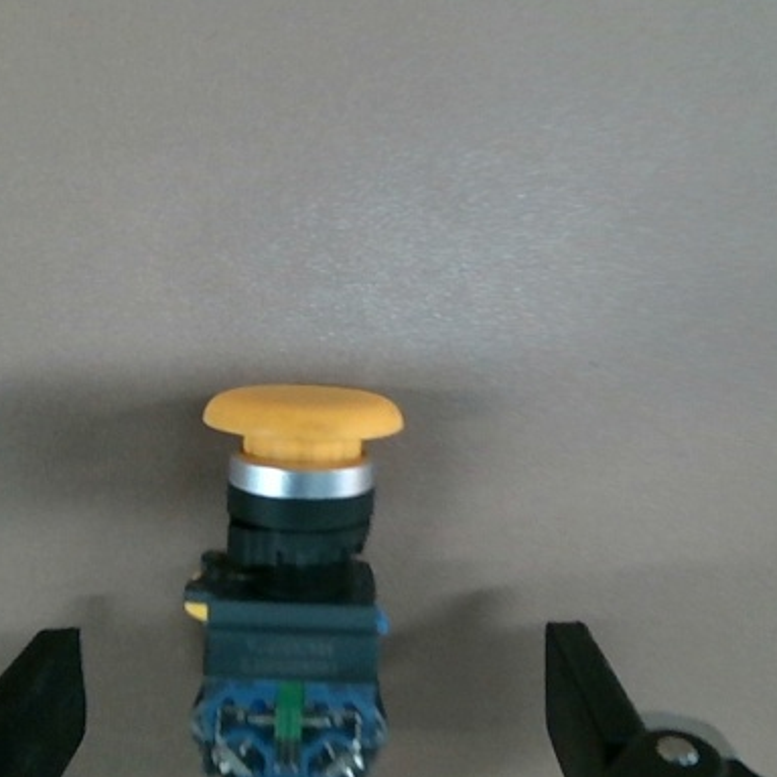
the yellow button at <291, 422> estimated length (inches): 1.6
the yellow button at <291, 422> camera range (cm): 15.3
